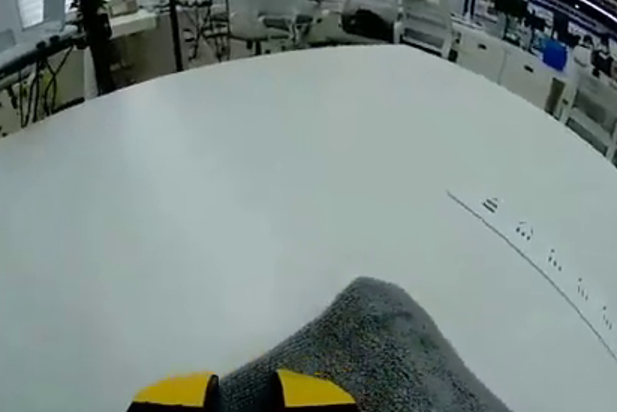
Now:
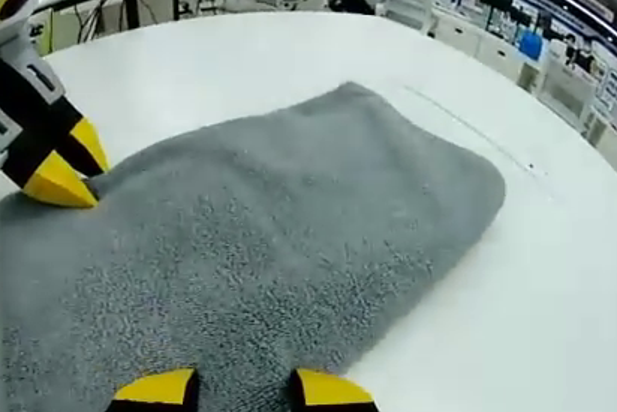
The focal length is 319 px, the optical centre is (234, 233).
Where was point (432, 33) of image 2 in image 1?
[453, 53]
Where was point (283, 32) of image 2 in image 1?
[284, 98]
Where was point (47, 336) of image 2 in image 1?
out of view
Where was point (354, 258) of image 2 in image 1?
out of view
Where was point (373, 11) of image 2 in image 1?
[391, 31]
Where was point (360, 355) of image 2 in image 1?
out of view
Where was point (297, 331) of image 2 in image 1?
out of view
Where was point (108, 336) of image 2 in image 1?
out of view
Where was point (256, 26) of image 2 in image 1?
[246, 87]
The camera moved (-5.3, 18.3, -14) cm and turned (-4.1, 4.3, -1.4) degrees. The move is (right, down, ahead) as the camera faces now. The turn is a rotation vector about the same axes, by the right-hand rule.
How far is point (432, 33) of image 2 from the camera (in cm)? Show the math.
In image 1: (453, 53)
Lens distortion: too large to triangulate
Depth ≈ 188.2 cm
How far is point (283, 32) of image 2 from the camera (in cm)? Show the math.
In image 1: (284, 98)
Lens distortion: too large to triangulate
Depth ≈ 51.3 cm
